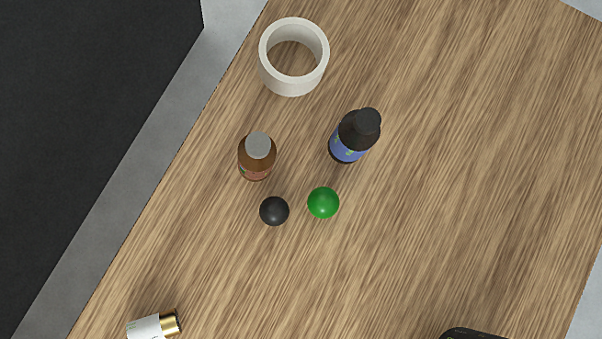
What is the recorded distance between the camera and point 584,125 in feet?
2.369

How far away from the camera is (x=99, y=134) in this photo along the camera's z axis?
1.123 m

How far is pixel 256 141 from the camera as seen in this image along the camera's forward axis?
1.773ft

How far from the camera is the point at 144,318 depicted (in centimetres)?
56.6

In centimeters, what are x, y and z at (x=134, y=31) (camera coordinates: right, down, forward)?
(-36.9, -30.5, 103.6)

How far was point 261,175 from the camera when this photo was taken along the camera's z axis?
1.973 ft

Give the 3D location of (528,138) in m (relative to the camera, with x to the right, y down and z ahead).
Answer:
(0.323, -0.044, 0.707)

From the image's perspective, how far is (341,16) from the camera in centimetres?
71.1

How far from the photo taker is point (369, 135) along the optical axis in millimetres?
565

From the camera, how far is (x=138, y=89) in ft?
3.982

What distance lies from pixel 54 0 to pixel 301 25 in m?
0.401

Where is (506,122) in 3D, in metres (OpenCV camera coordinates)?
(0.294, -0.067, 0.708)

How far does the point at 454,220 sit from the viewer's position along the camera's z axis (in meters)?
0.667

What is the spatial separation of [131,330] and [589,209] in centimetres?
63.9
